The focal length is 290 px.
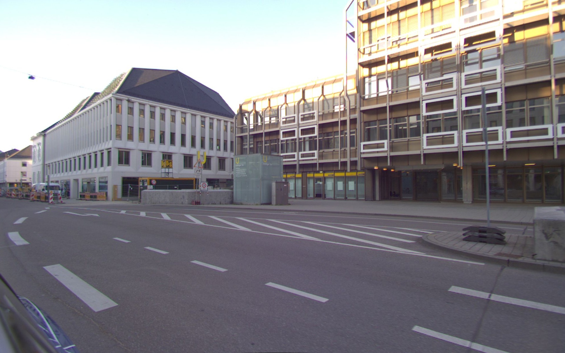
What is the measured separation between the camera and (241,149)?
39230 millimetres

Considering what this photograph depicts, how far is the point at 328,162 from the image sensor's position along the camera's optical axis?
29991mm

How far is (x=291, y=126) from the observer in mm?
32955

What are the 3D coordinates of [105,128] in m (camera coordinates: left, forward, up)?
(22.74, 38.66, 6.00)

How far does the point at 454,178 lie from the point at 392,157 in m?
11.1

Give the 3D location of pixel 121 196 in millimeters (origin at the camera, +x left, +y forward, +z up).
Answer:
(19984, 37359, -2663)

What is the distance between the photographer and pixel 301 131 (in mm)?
33207

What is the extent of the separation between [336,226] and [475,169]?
23098mm

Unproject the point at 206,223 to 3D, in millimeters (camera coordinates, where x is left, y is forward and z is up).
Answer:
(2729, 11190, -1761)

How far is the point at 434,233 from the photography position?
8849mm

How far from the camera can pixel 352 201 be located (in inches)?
1156

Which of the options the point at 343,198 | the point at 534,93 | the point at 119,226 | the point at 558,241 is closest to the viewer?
the point at 558,241

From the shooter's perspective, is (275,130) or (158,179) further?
(158,179)

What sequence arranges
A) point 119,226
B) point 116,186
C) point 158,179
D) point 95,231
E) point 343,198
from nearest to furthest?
point 95,231 → point 119,226 → point 343,198 → point 116,186 → point 158,179

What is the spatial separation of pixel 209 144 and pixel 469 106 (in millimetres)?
36481

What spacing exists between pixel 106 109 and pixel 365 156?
1332 inches

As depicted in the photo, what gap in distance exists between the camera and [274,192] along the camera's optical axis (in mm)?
23318

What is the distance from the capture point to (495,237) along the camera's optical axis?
644 cm

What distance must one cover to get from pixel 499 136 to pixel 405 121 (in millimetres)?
7075

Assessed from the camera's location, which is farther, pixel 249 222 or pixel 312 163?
pixel 312 163

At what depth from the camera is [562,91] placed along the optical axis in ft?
60.5

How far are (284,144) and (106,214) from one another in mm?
22904

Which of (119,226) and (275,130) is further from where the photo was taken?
(275,130)
